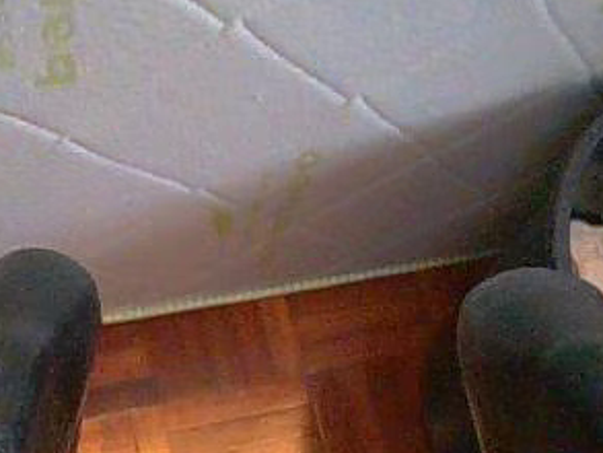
> How far from the camera would you say pixel (x=472, y=196) is (inches)? Roughly is fine. Answer in JSON.
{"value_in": 24}
> Estimate the real-world distance between pixel (x=552, y=252) and pixel (x=472, y=196). Use inches. Roughly is fine. Answer in JSON.
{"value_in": 5}
> Camera distance of pixel (x=552, y=252) (inches)? Roughly is fine. Answer in JSON.
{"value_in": 19}
> camera to pixel (x=383, y=116) distance pls
Use inches. Roughly is fine. Answer in JSON.
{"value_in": 18}
> what is distance of pixel (x=451, y=56) to the camera
Use inches. Roughly is fine. Answer in JSON.
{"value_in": 17}
